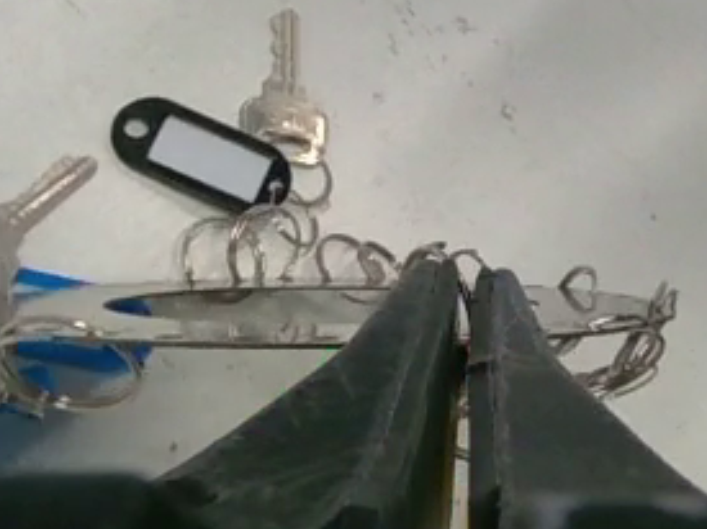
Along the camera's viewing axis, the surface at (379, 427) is 91 millimetres out.
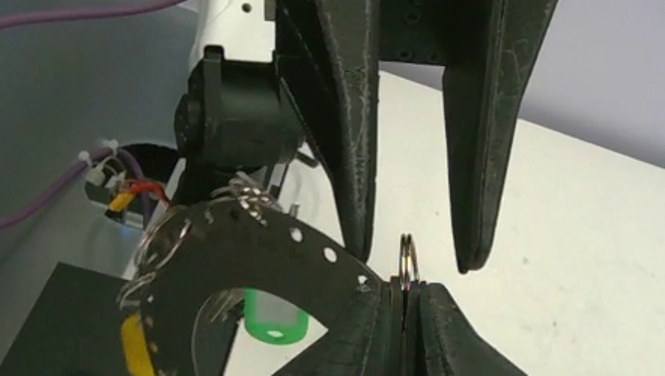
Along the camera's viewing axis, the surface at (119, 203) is 525 millimetres out.
